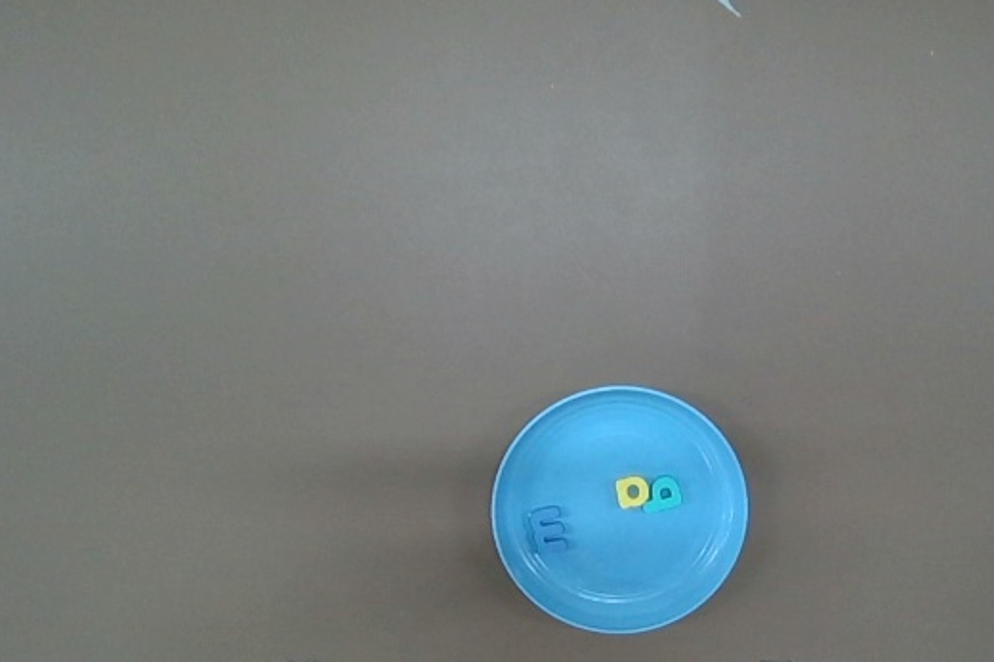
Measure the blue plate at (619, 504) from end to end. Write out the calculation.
Actual span ~ 19.7 cm
Edge pixels: (493, 510), (746, 510)
Apparent span = 746 - 493 = 253 px
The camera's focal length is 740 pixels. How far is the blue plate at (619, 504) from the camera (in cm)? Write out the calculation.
Depth = focal length * actual span / apparent span = 740 * 19.7 / 253 = 57.6 cm
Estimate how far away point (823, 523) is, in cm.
60.5
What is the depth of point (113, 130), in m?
0.55
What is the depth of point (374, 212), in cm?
56.0
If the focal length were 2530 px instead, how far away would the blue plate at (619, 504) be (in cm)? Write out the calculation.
Depth = focal length * actual span / apparent span = 2530 * 19.7 / 253 = 197.0 cm
